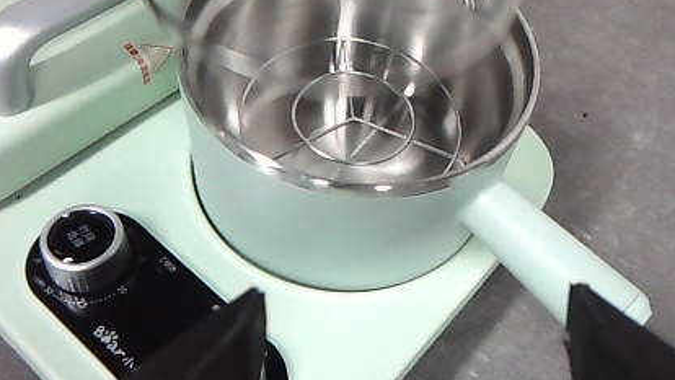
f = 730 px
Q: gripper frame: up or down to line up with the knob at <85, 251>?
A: For pointing at the knob at <85, 251>, the required vertical shift in the gripper's own frame is down.
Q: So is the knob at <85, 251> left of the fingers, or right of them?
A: To line up with the knob at <85, 251>, the gripper must shift left.
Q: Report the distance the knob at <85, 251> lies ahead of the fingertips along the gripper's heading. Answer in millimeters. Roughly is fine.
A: To be level with the knob at <85, 251>, the gripper must still advance 166 mm.
